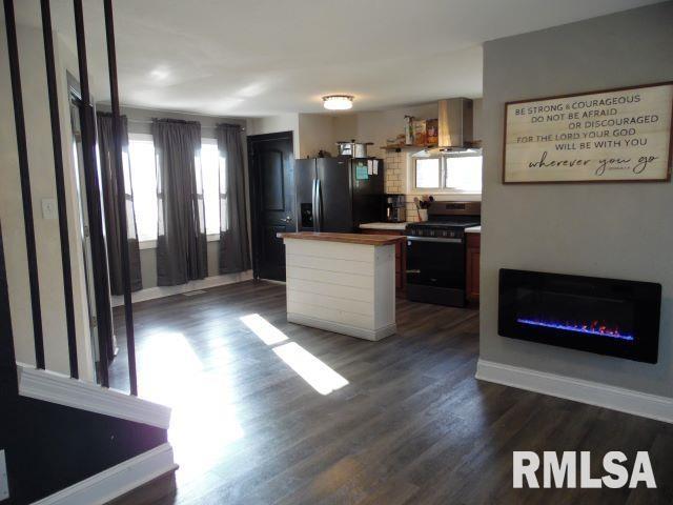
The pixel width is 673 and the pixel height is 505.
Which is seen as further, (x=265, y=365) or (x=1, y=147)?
(x=265, y=365)

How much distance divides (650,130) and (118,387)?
370cm

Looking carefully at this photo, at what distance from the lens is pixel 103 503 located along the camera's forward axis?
2.14 meters

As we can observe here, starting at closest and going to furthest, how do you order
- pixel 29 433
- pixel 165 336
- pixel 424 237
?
pixel 29 433 < pixel 165 336 < pixel 424 237

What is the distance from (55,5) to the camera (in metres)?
2.54

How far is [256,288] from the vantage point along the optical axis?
261 inches

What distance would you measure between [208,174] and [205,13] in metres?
4.15

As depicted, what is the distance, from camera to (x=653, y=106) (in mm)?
2662

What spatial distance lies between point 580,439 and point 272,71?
338cm

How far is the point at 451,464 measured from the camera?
2.39 metres

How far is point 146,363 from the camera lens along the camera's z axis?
12.7 ft

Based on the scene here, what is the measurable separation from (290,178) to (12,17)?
4.93 metres

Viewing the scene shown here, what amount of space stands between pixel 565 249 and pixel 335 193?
3558 millimetres

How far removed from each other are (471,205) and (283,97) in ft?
8.16

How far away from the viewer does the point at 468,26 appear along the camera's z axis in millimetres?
2898

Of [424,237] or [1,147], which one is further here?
[424,237]

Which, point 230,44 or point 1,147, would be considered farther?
point 230,44

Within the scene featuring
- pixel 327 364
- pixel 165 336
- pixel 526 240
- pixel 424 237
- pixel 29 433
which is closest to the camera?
pixel 29 433

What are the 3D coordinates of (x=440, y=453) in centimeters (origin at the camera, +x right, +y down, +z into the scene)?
(52, 102, 248)

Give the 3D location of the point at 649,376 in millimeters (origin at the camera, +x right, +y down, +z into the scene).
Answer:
(1800, 711, 2816)

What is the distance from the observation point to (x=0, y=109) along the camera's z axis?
267 centimetres

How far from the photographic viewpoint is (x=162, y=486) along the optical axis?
7.44 feet

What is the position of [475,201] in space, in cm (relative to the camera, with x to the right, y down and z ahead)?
(165, -60, 580)
